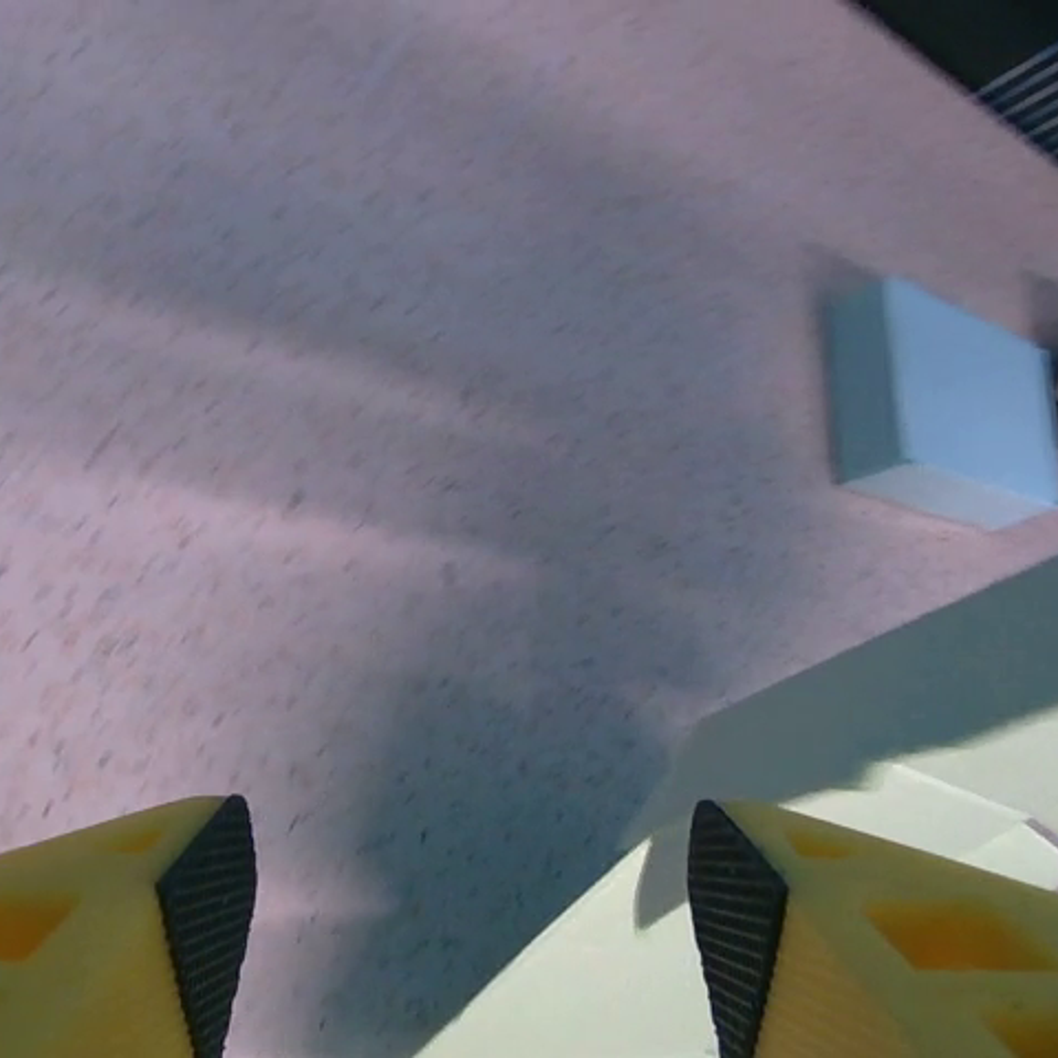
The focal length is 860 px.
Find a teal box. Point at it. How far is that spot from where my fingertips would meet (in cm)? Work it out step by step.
Where the fingertips would meet: at (472, 843), depth ≈ 9.3 cm
Teal box: at (937, 395), depth ≈ 44.5 cm
Forward = object depth − fingertip depth = 44.5 − 9.3 = 35.2 cm
Right of the fingertips ≈ 24.8 cm
Down from the fingertips ≈ -10.3 cm
Distance = √(forward² + right² + down²) = √(35.2² + 24.8² + (-10.3)²) = 44.3 cm
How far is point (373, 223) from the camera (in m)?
0.331
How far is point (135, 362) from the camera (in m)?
0.275
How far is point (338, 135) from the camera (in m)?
0.329
